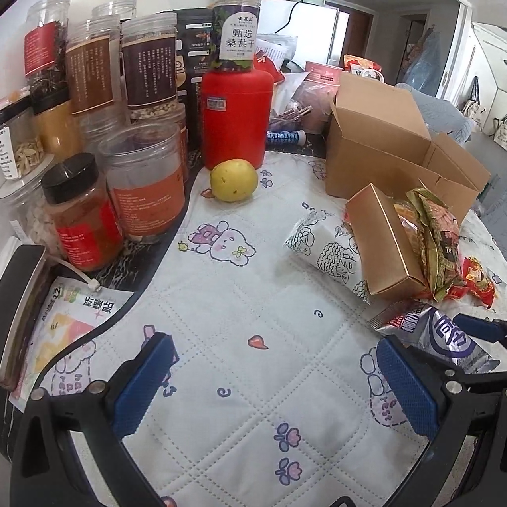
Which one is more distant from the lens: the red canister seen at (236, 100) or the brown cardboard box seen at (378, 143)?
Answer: The brown cardboard box.
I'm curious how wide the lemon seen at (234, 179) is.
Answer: 5.6 cm.
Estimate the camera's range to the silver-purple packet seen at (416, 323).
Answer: 17.7 cm.
